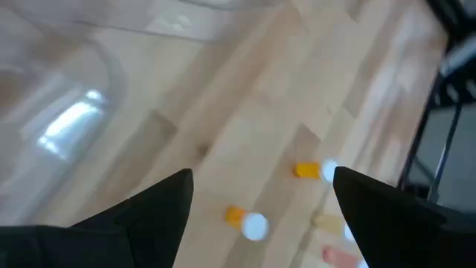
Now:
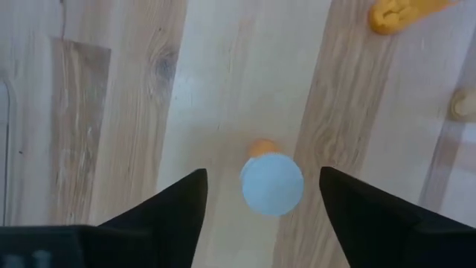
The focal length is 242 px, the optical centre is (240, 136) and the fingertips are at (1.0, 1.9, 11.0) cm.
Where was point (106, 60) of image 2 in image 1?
[173, 134]
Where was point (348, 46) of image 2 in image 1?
[282, 178]
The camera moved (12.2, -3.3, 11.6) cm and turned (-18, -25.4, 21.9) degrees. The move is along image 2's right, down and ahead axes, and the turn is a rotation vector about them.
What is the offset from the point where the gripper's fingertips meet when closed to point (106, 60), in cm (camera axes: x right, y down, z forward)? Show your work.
Match in image 1: (173, 134)
Lens distortion: small
With the camera's turn undone = (173, 134) rotated by (18, 25.4, -21.9) degrees = (269, 62)
Disparity in x = 269 - 106 = 163 px
Pixels from centre = 269 - 240 = 29 px
Depth = (focal length * move right - pixels from centre * move ahead) / disparity = (242 * 12.2 - 29 * 11.6) / 163 = (2952.4 - 336.4) / 163 = 2616 / 163 = 16.0 cm
Right of the camera = (x - centre x) * depth / focal length = (106 - 240) * 16.0 / 242 = -8.9 cm
Down from the camera = (y - centre y) * depth / focal length = (60 - 136) * 16.0 / 242 = -5.0 cm
From the fingertips = (right, down, depth) - fingertips = (-8.9, -5.0, 16.0) - (1.0, 1.9, 11.0) = (-9.9, -6.9, 5.0) cm
If I closed now, would that point be between the fingertips? no
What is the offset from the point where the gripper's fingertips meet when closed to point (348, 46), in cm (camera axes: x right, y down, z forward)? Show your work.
Match in image 1: (282, 178)
Lens distortion: small
With the camera's turn undone = (282, 178) rotated by (18, 25.4, -21.9) degrees = (410, 56)
Disparity in x = 410 - 348 = 62 px
Pixels from centre = 410 - 240 = 170 px
Depth = (focal length * move right - pixels from centre * move ahead) / disparity = (242 * 12.2 - 170 * 11.6) / 62 = (2952.4 - 1972) / 62 = 980.4 / 62 = 15.8 cm
Right of the camera = (x - centre x) * depth / focal length = (348 - 240) * 15.8 / 242 = 7.1 cm
Down from the camera = (y - centre y) * depth / focal length = (46 - 136) * 15.8 / 242 = -5.9 cm
From the fingertips = (right, down, depth) - fingertips = (7.1, -5.9, 15.8) - (1.0, 1.9, 11.0) = (6.1, -7.8, 4.8) cm
If I closed now, would that point be between the fingertips? no
